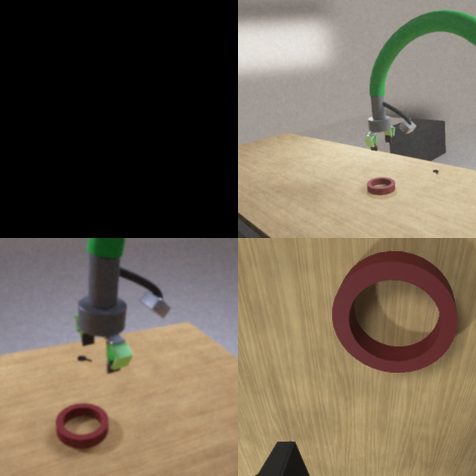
### What's the depth of the spot at (250, 266) in this frame? Answer in a sentence.
The spot at (250, 266) sits 26.7 cm from the camera.

### Please tell me the depth of the spot at (288, 353) as seen from the camera. Answer in a sentence.
The range from the camera to the spot at (288, 353) is 31.5 cm.

### How much distance separates the camera from the spot at (468, 460)? Answer in a sentence.
The spot at (468, 460) is at a depth of 37.7 cm.

